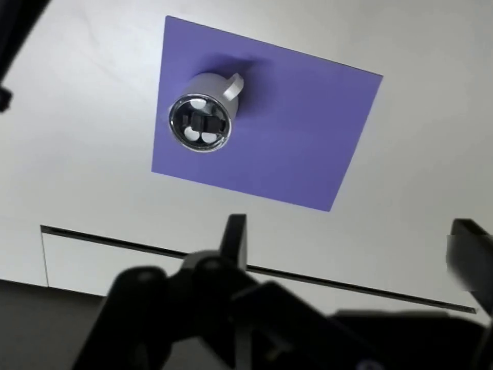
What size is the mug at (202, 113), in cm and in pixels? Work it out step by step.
Physical span ≈ 11.4 cm
Opposite edges: (192, 149), (214, 74)
Apparent span = √((214 − 192)² + (149 − 74)²) = 78 px
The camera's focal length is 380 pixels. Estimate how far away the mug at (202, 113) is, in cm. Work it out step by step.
Depth = focal length × physical span / apparent span = 380 × 11.4 / 78 = 55.5 cm
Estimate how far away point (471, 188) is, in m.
0.682
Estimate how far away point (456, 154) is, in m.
0.644
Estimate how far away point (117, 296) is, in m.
0.098
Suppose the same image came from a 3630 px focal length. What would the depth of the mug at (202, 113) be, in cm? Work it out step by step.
Depth = focal length × physical span / apparent span = 3630 × 11.4 / 78 = 530.5 cm
